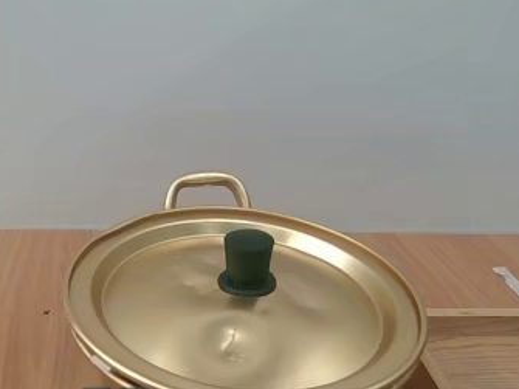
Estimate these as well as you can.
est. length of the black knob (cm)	3.1
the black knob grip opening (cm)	2.0
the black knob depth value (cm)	27.3
